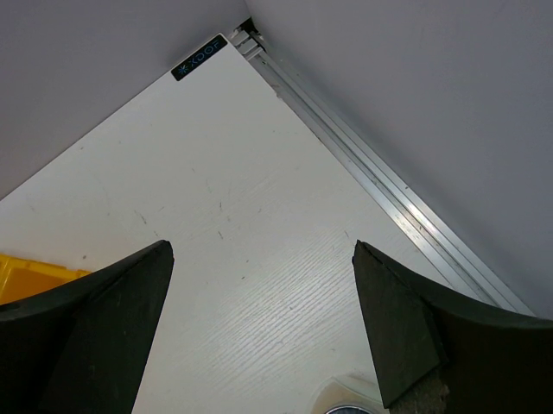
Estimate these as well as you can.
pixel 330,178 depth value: 44.4 cm
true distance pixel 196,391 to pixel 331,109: 42.5 cm
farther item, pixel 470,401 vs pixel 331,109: Pixel 331,109
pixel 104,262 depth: 50.2 cm
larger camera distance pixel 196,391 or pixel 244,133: Pixel 244,133
